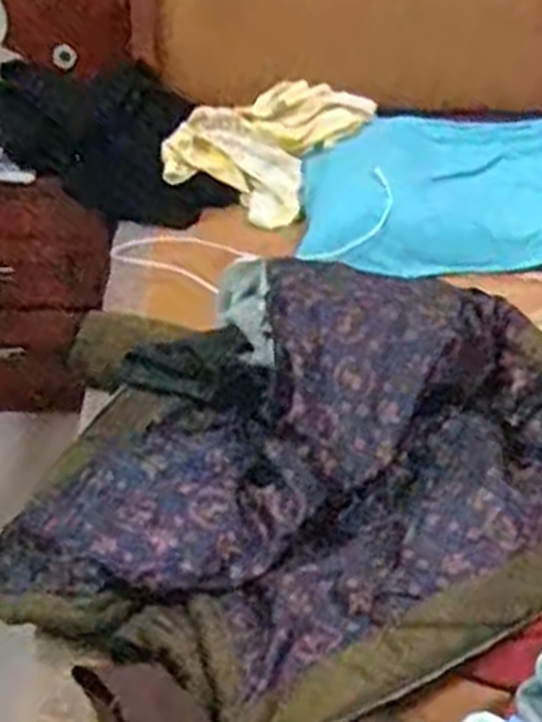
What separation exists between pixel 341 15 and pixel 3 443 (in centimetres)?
102.0

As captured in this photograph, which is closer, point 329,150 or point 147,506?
point 147,506

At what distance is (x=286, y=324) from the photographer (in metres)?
0.96

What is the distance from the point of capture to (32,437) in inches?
76.42

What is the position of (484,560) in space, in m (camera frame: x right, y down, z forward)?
(0.178, 0.167, 0.817)

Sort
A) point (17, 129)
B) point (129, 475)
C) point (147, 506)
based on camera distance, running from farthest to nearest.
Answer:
point (17, 129) > point (129, 475) > point (147, 506)

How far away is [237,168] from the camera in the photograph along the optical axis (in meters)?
1.61

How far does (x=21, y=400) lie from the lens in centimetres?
192.9

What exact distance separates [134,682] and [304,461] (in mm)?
238

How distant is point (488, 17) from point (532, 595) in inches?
50.13

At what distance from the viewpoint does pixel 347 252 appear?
147.7 cm

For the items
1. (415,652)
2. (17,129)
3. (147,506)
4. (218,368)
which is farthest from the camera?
(17,129)

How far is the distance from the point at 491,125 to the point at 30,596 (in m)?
1.10

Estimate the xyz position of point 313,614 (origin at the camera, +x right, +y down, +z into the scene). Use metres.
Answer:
(0.035, 0.210, 0.819)

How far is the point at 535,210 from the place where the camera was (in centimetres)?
150.5

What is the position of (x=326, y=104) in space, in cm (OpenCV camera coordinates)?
(9.3, -43.0, 165.3)

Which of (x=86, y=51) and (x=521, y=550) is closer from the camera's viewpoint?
(x=521, y=550)

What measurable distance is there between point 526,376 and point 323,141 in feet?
2.36

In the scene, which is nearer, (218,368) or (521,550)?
(521,550)

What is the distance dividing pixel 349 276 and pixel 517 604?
36.9 centimetres

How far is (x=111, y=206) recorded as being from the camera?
5.901 feet

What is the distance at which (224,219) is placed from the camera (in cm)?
163.1

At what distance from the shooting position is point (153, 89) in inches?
68.89
